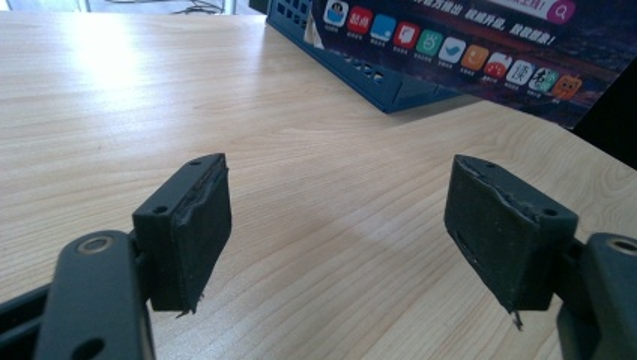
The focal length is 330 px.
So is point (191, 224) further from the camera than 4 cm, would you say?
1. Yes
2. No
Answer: 1
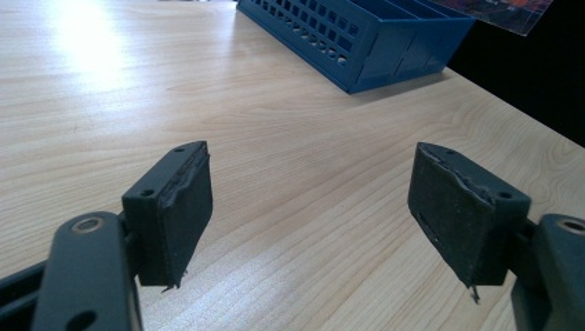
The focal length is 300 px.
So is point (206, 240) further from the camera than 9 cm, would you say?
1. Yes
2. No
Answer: 1
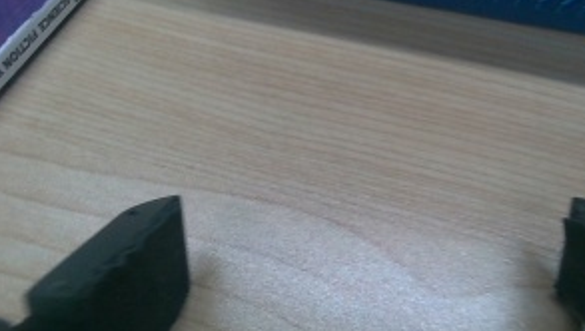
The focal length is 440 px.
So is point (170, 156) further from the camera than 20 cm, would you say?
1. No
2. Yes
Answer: 1
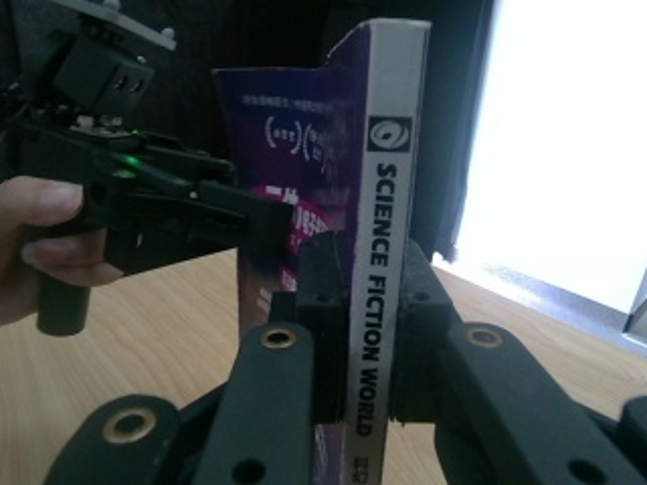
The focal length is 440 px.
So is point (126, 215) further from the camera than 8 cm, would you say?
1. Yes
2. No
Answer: 1
